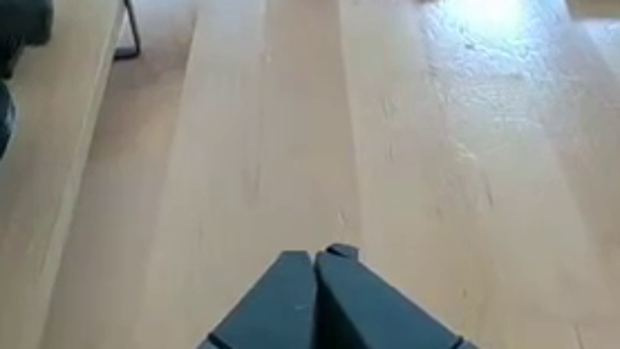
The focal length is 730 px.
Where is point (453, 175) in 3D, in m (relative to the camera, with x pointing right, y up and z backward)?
(0.067, 0.000, -0.351)

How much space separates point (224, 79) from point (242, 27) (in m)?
0.06

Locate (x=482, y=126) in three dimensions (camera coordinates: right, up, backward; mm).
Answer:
(87, 25, -379)

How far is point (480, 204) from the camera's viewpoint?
1.100ft

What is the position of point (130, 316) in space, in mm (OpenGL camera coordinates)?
(-73, -58, -292)

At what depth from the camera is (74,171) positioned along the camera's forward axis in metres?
0.30

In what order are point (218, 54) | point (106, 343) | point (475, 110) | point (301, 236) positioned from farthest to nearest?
1. point (218, 54)
2. point (475, 110)
3. point (301, 236)
4. point (106, 343)

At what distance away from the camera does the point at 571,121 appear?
0.38 m

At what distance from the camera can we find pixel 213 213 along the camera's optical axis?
33.8 cm

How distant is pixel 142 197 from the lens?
0.35 m

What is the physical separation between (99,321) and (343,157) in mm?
143

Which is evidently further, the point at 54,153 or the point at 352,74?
the point at 352,74

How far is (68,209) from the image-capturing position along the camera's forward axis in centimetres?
28.8

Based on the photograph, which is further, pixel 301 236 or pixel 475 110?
pixel 475 110

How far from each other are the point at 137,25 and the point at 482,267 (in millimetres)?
290

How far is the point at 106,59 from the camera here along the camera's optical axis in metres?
0.37

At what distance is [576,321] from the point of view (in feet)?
0.93

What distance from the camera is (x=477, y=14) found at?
464mm

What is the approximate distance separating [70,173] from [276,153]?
11.1 centimetres

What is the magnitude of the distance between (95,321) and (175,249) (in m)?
0.05

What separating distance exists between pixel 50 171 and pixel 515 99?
0.796 feet

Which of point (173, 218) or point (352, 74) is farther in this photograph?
point (352, 74)

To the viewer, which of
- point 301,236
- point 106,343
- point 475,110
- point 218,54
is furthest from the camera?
point 218,54
